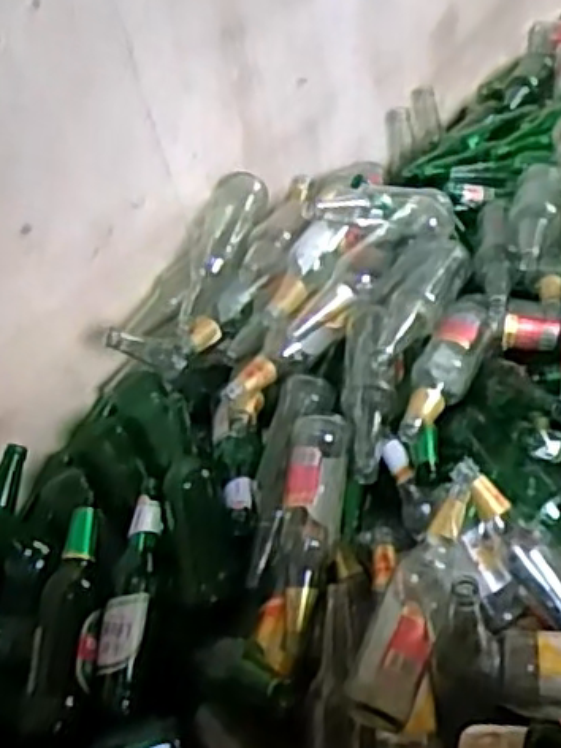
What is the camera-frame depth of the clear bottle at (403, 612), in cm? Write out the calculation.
Opposite edges: (464, 461), (374, 728)
Real size across the line of sight ≈ 29.1 cm
Size in the image = sqrt((464 - 374)^2 + (728 - 461)^2) = 282 px
Focal length ≈ 900 px
Distance = focal length * real size / size in the image = 900 * 29.1 / 282 = 92.9 cm
